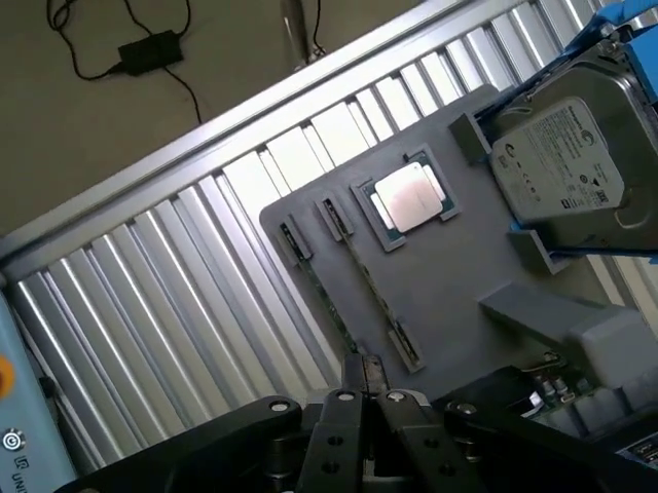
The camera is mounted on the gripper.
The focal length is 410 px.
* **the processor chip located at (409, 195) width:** 2 inches
